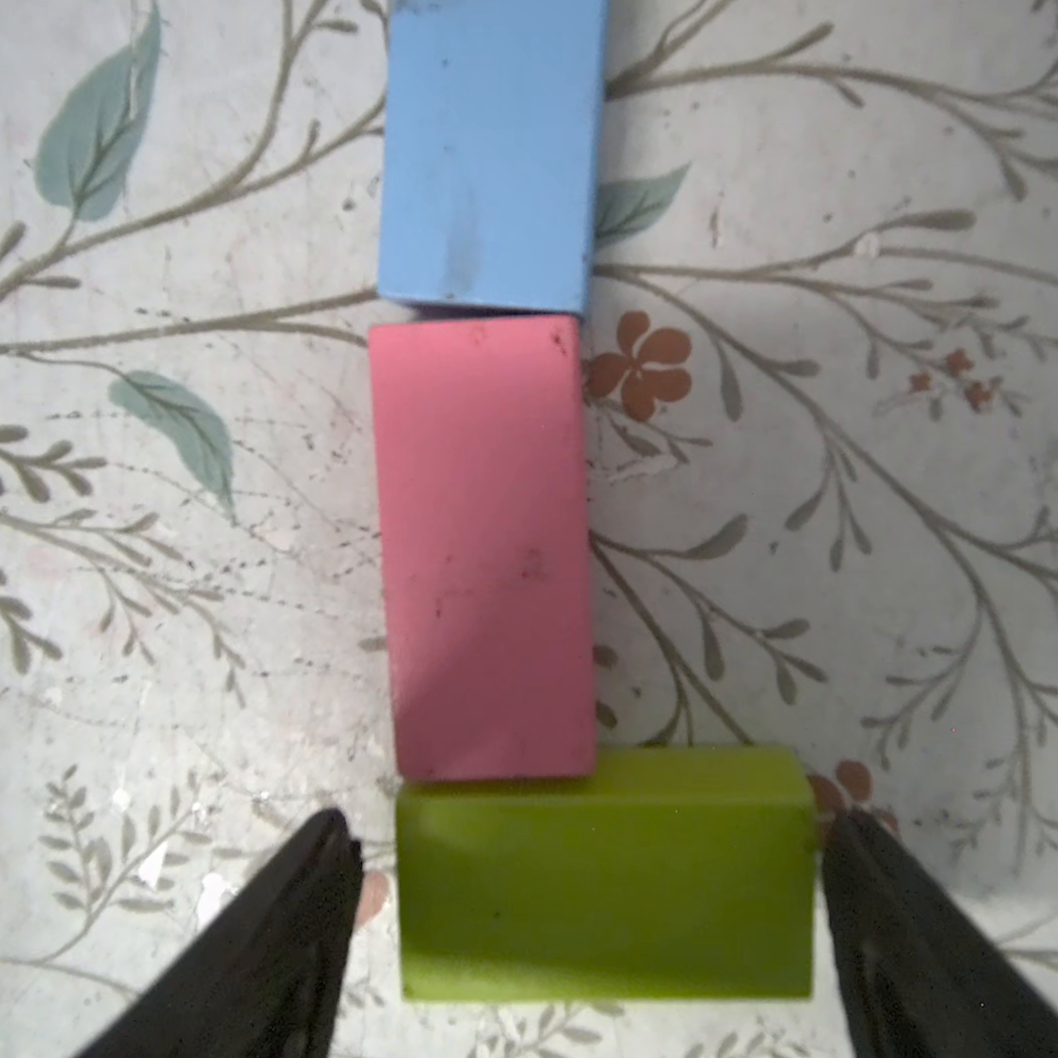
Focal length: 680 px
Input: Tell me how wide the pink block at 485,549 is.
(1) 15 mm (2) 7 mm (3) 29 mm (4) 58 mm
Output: 3
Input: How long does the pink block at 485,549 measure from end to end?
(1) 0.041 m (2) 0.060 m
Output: 2
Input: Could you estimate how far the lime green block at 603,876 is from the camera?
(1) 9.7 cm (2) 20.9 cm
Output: 1
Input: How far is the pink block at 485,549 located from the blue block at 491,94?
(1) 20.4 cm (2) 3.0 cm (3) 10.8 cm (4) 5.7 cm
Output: 4
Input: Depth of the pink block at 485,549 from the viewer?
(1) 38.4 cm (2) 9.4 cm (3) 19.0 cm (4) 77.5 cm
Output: 2
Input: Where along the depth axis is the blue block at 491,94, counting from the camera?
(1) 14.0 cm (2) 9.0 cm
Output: 2
